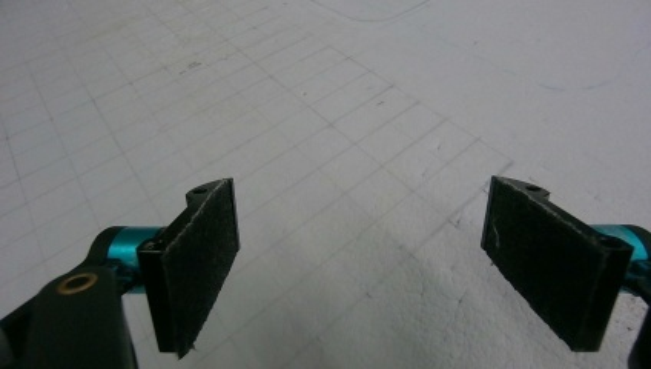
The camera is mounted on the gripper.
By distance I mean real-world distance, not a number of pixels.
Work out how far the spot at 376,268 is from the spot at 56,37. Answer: Approximately 30 centimetres.
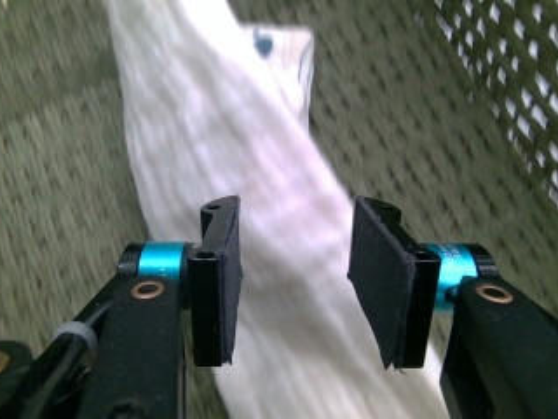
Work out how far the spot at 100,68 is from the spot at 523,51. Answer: Approximately 19 centimetres.
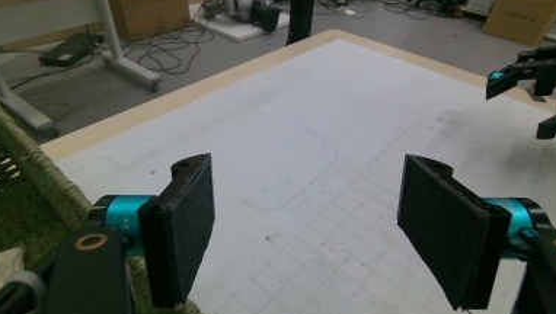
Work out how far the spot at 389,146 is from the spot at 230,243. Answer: Approximately 25 centimetres.
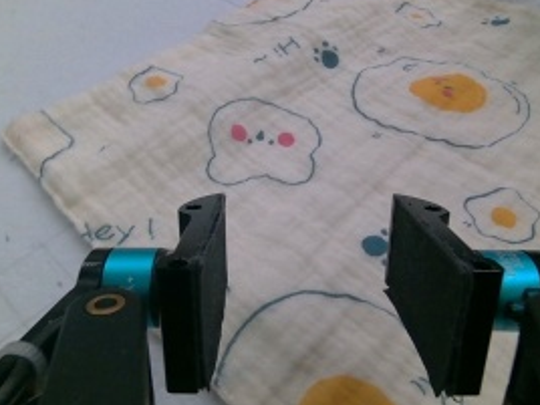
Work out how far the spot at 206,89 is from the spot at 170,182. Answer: Approximately 7 centimetres.
